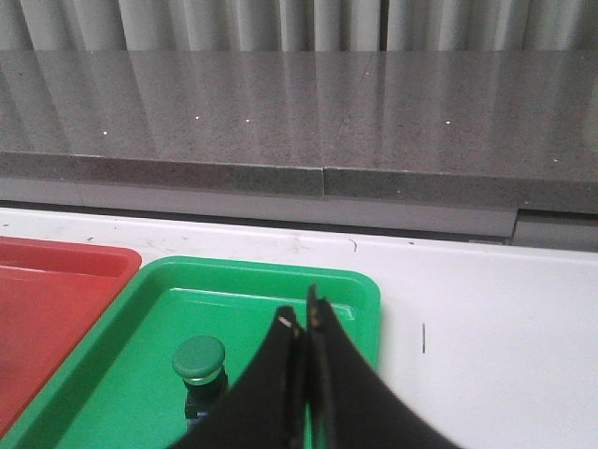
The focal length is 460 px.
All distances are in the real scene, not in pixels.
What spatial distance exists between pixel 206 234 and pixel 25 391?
0.940 feet

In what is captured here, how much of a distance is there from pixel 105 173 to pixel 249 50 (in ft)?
1.89

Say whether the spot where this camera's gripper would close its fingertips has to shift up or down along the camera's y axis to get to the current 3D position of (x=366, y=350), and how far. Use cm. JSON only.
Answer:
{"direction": "down", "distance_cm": 8.4}

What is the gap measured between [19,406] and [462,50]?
1025mm

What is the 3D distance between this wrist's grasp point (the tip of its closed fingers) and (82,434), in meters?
0.33

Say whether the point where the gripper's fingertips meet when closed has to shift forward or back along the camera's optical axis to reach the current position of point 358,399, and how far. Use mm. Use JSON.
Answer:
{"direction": "back", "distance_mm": 44}

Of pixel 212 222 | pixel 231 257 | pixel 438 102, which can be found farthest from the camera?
pixel 438 102

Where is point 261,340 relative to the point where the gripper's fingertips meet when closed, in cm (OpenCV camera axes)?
(-3.7, 9.0, 32.6)

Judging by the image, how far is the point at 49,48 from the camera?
1190mm

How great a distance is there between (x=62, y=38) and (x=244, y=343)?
108.7cm

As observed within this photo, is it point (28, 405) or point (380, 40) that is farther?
point (380, 40)

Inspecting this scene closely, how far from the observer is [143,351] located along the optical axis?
43.6 centimetres

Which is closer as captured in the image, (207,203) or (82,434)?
(82,434)

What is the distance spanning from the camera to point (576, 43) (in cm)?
98.6

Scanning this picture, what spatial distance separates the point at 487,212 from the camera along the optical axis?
1.788 feet

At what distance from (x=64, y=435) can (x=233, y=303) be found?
18.8 centimetres

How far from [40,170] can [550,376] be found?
65.8 cm

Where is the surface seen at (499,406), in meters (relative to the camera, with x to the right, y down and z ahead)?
(0.163, 0.154, 0.372)

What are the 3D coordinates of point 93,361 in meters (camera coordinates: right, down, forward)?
(-0.176, 0.129, 0.404)

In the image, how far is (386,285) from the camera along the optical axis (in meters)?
0.50

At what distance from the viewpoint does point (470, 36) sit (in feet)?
3.42

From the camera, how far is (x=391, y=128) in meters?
0.64

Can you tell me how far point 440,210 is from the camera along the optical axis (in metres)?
0.56

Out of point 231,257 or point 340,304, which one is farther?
point 231,257

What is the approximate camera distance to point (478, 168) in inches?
20.63

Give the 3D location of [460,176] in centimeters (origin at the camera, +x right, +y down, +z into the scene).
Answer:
(18.3, -4.2, 51.6)

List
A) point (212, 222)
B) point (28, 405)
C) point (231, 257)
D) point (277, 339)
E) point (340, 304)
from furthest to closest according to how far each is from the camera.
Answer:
point (212, 222) > point (231, 257) > point (340, 304) > point (28, 405) > point (277, 339)
